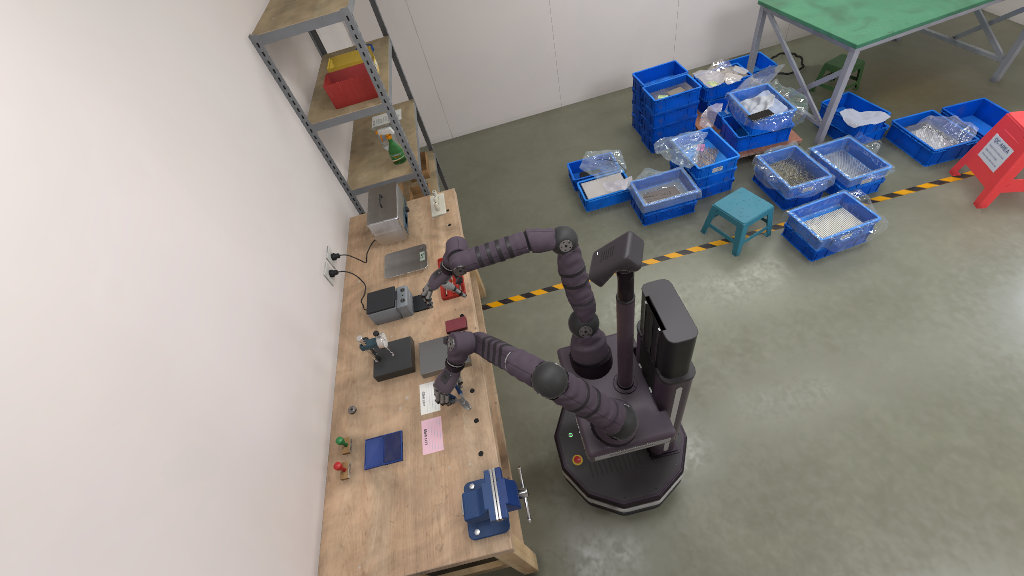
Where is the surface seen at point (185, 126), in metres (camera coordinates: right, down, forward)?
(-0.992, -0.490, 1.314)

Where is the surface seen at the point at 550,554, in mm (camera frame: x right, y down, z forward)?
(180, 1243, 2018)

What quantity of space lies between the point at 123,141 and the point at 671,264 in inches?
108.15

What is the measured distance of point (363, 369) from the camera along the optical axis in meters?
1.79

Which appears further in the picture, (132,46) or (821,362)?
(821,362)

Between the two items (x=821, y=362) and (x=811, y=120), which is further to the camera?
(x=811, y=120)

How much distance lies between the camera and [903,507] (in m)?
1.87

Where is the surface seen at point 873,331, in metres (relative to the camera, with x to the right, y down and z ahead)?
(1.973, 0.237, 2.362)

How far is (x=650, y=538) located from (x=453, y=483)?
1.11 metres

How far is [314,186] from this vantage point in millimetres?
2113

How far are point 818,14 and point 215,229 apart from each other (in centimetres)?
393.3

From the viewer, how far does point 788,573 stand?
1.81 meters

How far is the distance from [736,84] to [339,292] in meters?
3.41

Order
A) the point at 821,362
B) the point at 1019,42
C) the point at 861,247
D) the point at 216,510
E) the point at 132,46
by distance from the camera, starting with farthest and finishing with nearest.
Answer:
the point at 1019,42, the point at 861,247, the point at 821,362, the point at 132,46, the point at 216,510

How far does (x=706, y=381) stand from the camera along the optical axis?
2.37 m

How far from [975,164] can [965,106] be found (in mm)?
747

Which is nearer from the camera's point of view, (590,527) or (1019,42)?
(590,527)

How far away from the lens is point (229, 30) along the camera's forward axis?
1.72m

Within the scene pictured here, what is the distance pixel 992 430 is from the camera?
77.78 inches

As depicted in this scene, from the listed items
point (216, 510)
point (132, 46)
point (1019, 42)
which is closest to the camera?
point (216, 510)

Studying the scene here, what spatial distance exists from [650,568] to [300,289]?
191.4 cm

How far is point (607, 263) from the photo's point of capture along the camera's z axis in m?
1.06

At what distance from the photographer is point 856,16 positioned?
293.9 centimetres
